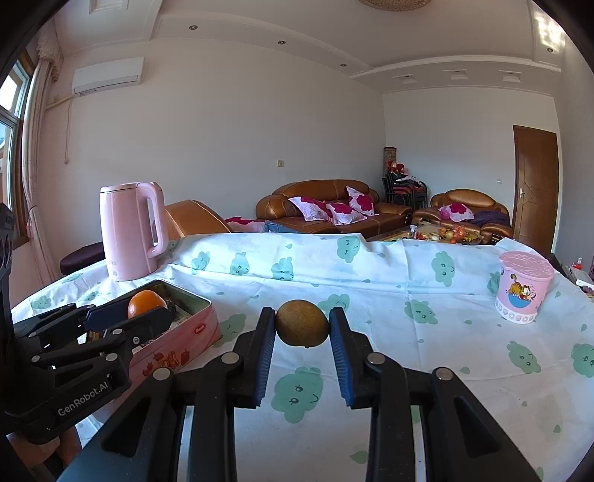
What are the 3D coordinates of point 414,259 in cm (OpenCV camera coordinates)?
(20.1, 3.0, 35.7)

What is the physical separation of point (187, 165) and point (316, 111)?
1996mm

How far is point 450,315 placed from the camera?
0.259 meters

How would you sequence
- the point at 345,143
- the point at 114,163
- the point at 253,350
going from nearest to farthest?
the point at 253,350 → the point at 114,163 → the point at 345,143

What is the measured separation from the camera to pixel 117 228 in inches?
15.61

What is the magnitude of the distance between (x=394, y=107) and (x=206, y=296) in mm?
4882

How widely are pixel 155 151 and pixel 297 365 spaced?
7.865 ft

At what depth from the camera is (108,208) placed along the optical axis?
0.383 meters

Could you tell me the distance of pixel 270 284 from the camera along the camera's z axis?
0.393 meters

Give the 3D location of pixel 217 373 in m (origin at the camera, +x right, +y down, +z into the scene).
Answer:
(-0.027, 0.043, 0.064)

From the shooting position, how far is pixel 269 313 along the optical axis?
0.360 ft

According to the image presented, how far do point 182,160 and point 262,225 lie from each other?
127.7cm

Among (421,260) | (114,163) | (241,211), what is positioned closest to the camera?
(421,260)

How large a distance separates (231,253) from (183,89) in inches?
95.95

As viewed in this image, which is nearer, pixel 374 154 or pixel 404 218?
pixel 404 218

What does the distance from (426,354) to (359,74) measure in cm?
436.3

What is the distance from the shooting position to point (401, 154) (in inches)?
154.35

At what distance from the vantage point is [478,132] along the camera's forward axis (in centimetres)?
266.1

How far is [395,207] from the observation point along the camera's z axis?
10.660ft

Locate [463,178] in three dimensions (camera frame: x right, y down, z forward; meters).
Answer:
(2.808, -1.111, 3.070)

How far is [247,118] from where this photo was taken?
240.5 centimetres

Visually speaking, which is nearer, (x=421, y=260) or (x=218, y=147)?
(x=421, y=260)

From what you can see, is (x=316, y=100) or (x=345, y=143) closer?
(x=316, y=100)
